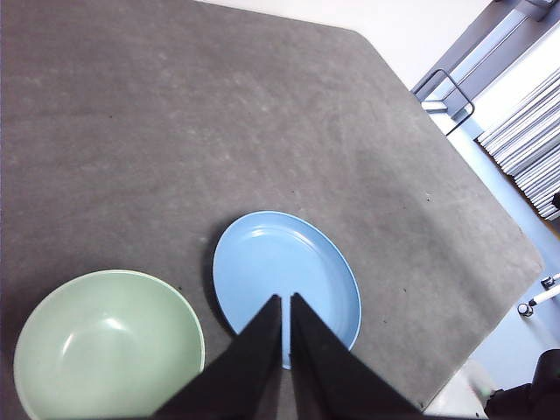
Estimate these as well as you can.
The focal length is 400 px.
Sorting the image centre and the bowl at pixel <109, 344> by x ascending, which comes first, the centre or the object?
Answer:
the object
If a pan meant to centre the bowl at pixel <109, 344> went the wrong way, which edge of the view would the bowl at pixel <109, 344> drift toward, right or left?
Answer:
left
